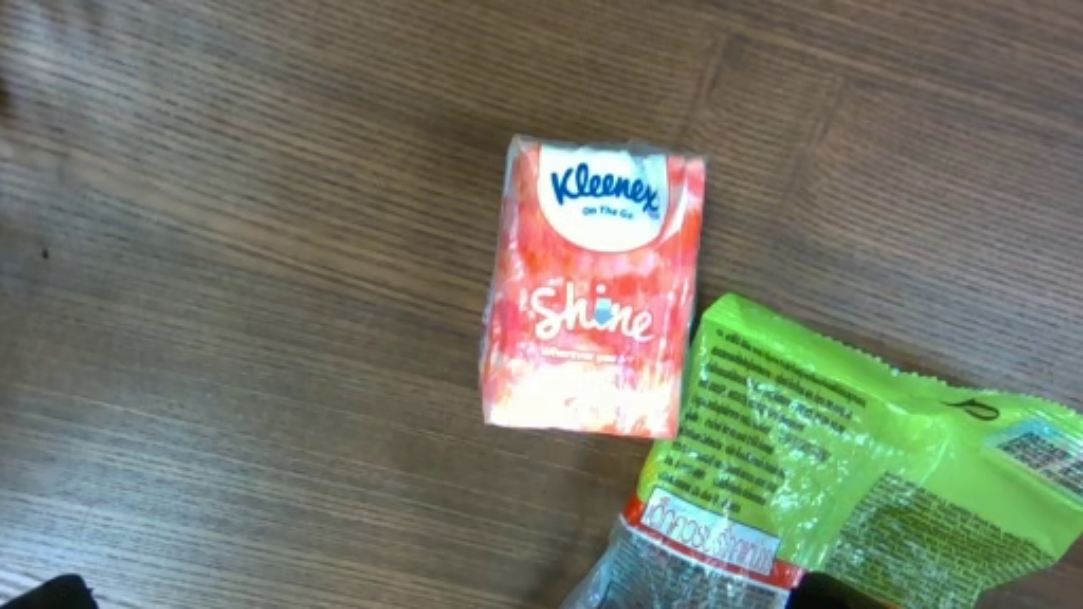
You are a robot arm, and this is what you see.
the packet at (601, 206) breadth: 5 cm.
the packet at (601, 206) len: 7 cm.
